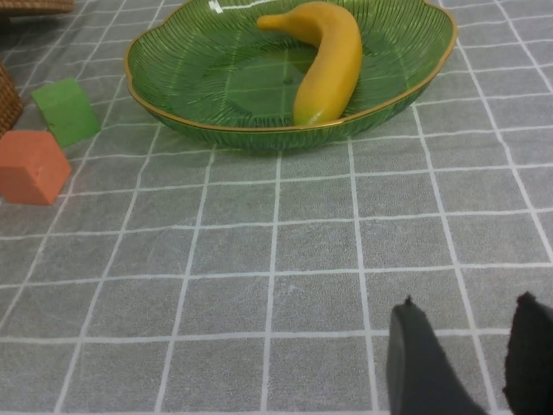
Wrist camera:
### Could you figure out which of the surface at x=465, y=98 and the surface at x=542, y=28 is farther away?
surface at x=542, y=28

### Which is farther away in this picture, the surface at x=525, y=261 or the surface at x=518, y=124?
surface at x=518, y=124

### Farther one, the surface at x=223, y=339 or the surface at x=174, y=56?
surface at x=174, y=56

### Taking depth into account, what's the distance between the surface at x=525, y=261 and the surface at x=223, y=339 (inches)? Leave out the unit.
6.3

### What is the distance between the camera and the surface at x=48, y=189 (inches)? Leave out the unit.
13.9

### Estimate how far the surface at x=174, y=56 lies from the surface at x=542, y=28 in the physical scene. Use inches. Leave out the unit.
12.3

